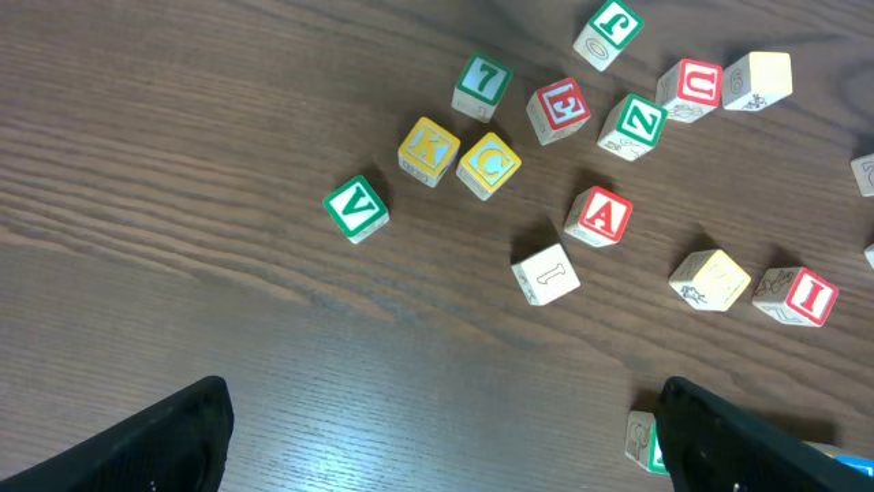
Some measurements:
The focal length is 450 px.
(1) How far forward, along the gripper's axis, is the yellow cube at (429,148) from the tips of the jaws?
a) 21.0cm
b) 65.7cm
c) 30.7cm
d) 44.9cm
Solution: a
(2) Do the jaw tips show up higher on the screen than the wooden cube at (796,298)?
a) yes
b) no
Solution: b
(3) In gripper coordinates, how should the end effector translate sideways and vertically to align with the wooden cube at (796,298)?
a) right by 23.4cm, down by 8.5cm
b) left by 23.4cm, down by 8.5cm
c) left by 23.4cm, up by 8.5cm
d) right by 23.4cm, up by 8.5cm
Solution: a
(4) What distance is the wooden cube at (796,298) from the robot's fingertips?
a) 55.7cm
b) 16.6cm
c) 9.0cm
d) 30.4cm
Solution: d
